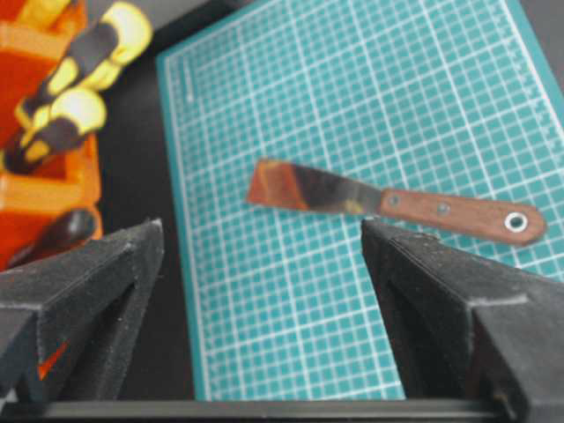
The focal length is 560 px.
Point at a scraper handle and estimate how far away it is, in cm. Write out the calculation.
Position in the image: (506, 222)
Opposite edges: (381, 204), (546, 228)
Size in pixels = sqrt((546 - 381)^2 + (228 - 204)^2) = 167 px
Real size: about 10.1 cm
Distance from the camera = focal length * real size / size in pixels = 560 * 10.1 / 167 = 33.9 cm
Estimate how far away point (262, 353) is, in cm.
39.8
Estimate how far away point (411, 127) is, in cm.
39.4
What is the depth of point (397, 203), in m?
0.370
